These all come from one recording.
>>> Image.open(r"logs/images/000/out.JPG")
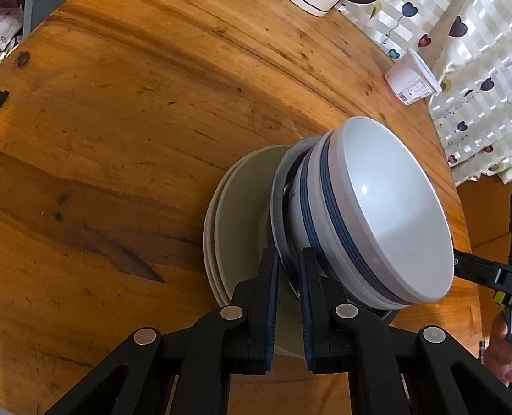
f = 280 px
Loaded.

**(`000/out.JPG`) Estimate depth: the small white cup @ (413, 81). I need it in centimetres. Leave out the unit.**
45.8

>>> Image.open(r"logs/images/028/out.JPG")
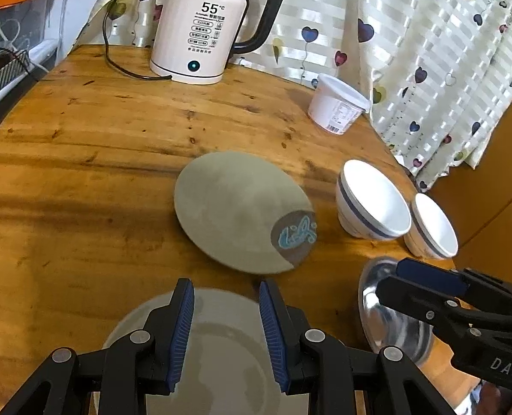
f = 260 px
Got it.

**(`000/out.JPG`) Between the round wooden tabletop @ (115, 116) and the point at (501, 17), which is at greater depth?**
point at (501, 17)

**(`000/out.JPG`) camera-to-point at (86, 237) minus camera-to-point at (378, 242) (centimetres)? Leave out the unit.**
3.6

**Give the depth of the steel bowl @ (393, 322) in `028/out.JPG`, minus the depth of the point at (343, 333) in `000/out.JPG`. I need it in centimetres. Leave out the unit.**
18.2

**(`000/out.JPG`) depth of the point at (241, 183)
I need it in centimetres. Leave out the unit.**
16.5

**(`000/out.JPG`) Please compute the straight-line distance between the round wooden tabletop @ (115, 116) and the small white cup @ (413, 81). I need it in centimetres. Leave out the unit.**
53.6

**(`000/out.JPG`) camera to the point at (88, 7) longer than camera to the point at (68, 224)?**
yes

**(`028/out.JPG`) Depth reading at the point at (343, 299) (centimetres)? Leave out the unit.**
25.4

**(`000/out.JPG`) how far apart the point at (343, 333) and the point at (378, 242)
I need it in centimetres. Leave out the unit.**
4.1

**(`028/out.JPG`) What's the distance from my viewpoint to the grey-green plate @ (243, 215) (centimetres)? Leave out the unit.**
26.1

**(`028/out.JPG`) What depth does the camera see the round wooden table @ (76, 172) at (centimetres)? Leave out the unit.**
22.1

